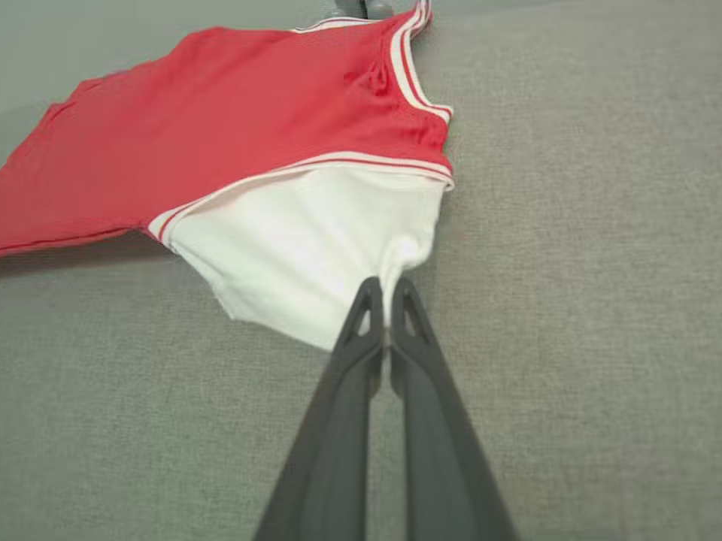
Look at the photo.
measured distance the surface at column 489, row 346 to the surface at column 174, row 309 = 0.189m
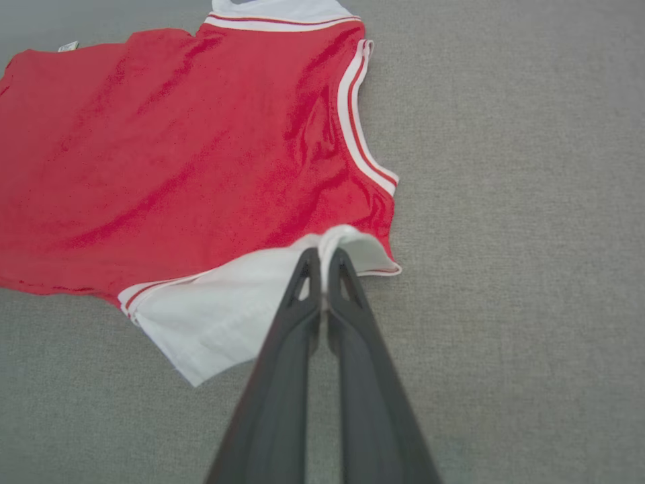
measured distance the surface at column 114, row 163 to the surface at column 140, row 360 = 0.168m
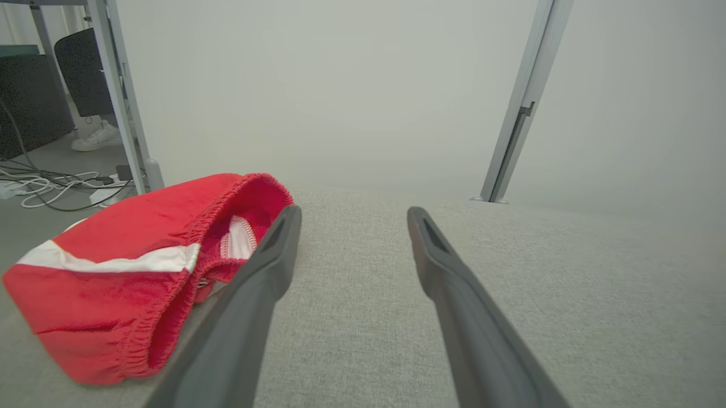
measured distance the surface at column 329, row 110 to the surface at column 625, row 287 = 0.641m
